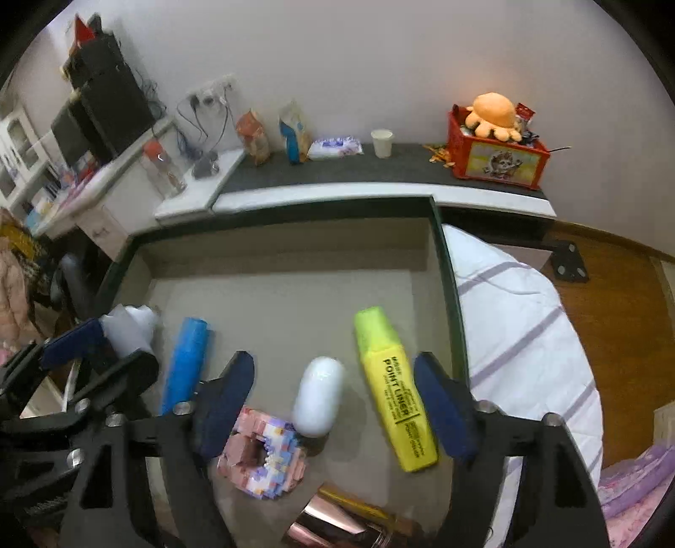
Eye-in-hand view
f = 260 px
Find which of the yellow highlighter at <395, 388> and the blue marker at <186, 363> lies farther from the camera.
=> The blue marker.
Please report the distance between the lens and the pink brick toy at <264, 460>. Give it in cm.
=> Approximately 11.8cm.
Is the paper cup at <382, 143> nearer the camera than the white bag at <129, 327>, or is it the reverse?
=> The white bag.
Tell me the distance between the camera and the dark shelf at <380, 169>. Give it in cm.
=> Approximately 78.3cm.
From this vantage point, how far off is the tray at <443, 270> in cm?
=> Approximately 13.0cm.
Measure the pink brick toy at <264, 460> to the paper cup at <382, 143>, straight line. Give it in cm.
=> Approximately 90.8cm.
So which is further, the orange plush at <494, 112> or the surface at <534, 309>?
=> The orange plush at <494, 112>.
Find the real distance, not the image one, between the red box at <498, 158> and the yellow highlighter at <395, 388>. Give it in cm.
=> Approximately 81.6cm.
